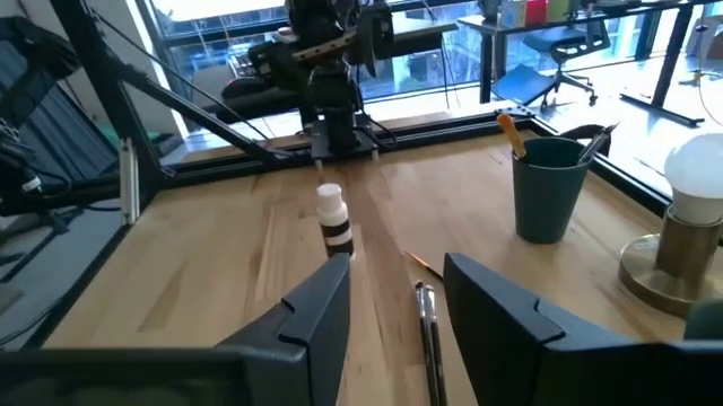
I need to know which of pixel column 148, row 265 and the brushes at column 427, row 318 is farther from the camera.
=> That's pixel column 148, row 265.
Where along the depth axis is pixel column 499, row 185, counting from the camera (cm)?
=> That's 56 centimeters.
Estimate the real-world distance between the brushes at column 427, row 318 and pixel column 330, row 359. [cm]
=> Looks like 30 centimeters.
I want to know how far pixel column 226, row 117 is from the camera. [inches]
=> Roughly 33 inches from the viewpoint.
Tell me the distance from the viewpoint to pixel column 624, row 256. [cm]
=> About 37 centimeters.
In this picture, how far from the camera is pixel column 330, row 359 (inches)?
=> About 3 inches from the camera.
